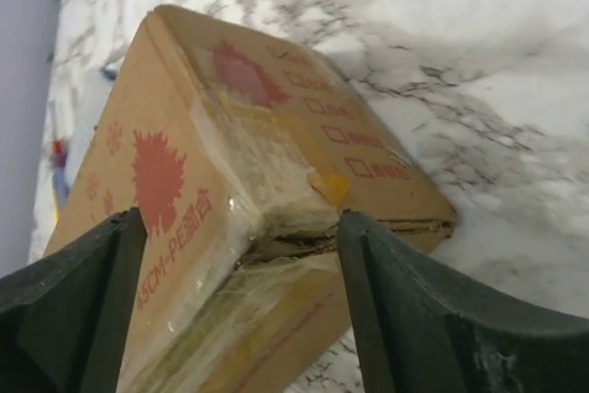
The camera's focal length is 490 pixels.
Am I, at my fingertips, closer than 2 cm to the box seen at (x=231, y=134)? Yes or no? -> no
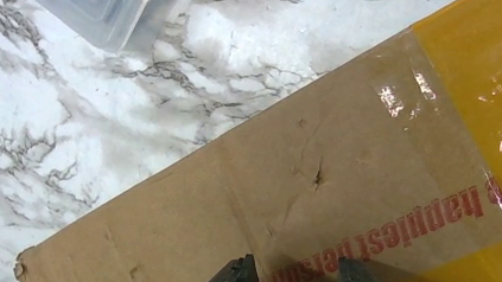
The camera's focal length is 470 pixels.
Am I, at my fingertips, closer than 5 cm to the box seen at (x=493, y=156)? Yes or no? -> no
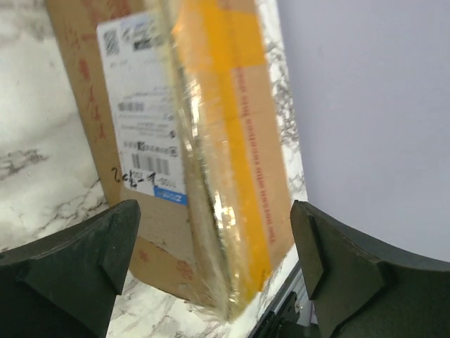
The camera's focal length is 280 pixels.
Am I, at my fingertips, closer than 3.6 cm to the box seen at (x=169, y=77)? Yes or no? -> no
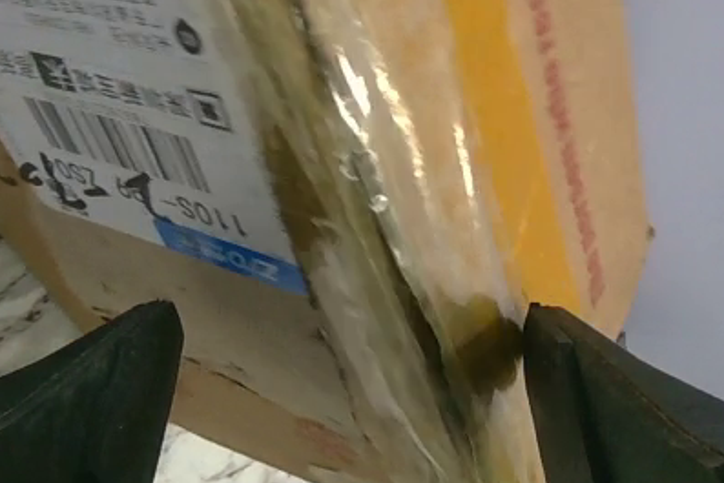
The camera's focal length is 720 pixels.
Am I, at my fingertips, closer than 4.1 cm to the box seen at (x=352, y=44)? Yes or no? -> no
